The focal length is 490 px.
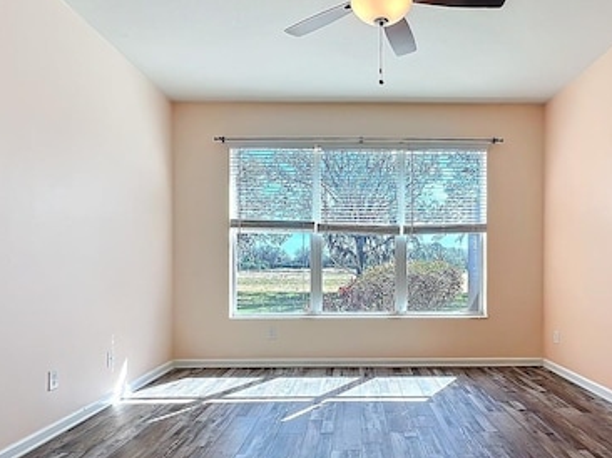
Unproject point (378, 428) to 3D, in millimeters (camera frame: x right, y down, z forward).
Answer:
(476, 1293, 3012)

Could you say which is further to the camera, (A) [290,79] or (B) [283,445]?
(A) [290,79]

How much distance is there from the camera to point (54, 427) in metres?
3.13

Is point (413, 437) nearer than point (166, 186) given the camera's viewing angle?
Yes

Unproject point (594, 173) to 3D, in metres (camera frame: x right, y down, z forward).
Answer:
(2.44, -0.47, 3.87)

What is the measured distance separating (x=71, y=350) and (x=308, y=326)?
2.29m

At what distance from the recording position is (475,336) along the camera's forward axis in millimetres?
4823

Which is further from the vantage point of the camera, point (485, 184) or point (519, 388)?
point (485, 184)

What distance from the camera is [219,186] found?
17.1 ft

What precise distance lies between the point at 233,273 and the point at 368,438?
2722mm

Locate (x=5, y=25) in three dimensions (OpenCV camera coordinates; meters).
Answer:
(-1.56, -1.06, 2.90)

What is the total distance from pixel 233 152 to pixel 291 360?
2.23 metres

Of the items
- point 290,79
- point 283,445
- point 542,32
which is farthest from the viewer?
point 290,79

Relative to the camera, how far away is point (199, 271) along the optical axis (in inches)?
204

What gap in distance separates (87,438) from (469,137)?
4.24 metres

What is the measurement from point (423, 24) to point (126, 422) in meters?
3.40

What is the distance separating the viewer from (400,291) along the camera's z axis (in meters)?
5.01

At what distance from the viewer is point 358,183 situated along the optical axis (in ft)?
16.8

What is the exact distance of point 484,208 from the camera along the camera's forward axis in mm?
4954

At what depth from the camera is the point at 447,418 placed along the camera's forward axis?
317 cm

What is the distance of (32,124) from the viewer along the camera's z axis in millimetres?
3089

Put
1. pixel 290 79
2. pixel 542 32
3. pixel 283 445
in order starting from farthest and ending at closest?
pixel 290 79 → pixel 542 32 → pixel 283 445

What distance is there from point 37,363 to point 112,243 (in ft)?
3.82
